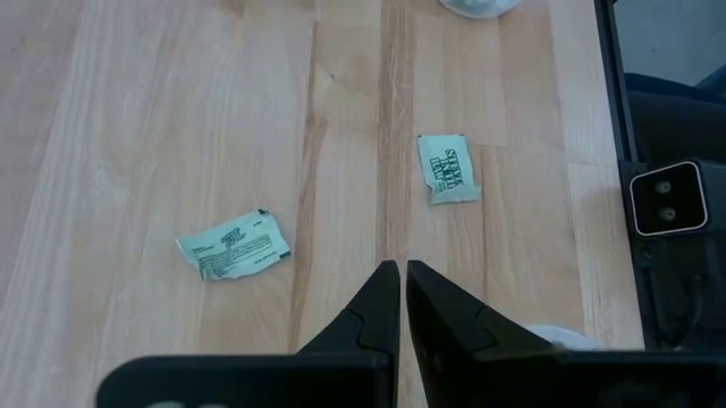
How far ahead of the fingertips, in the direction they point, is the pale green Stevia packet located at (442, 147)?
145 millimetres

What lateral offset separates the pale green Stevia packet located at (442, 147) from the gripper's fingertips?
right 40 millimetres

